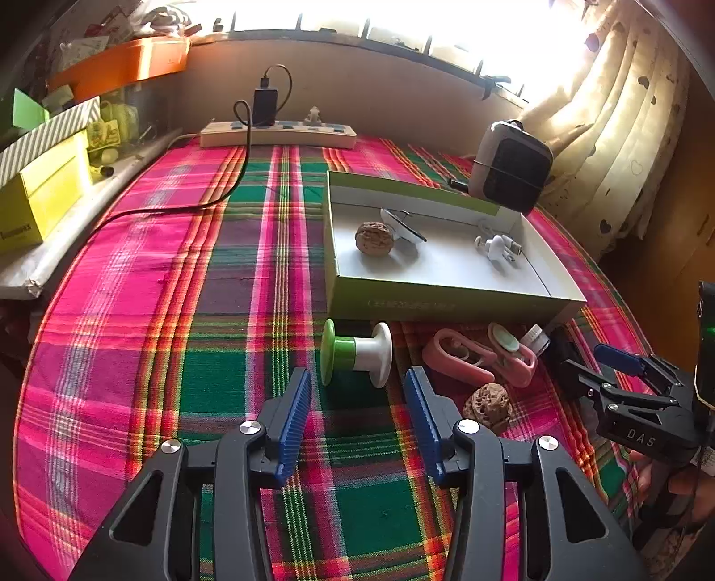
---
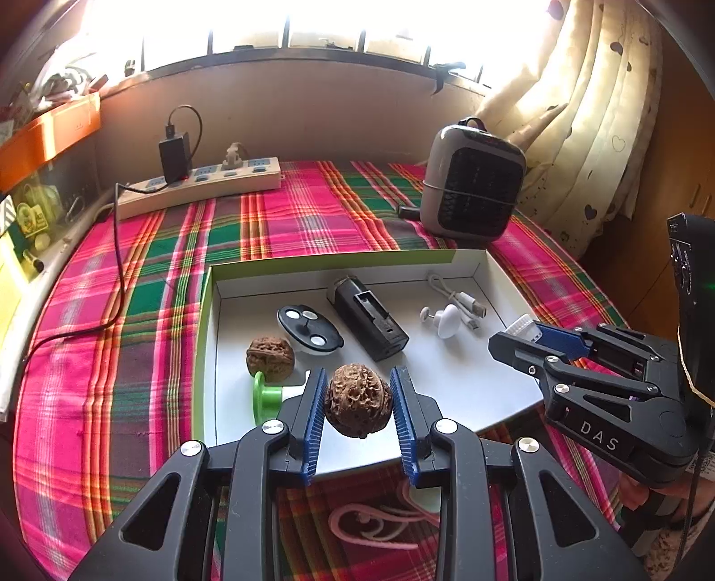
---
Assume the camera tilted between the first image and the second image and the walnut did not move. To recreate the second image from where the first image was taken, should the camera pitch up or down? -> up
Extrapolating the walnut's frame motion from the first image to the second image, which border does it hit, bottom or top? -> bottom
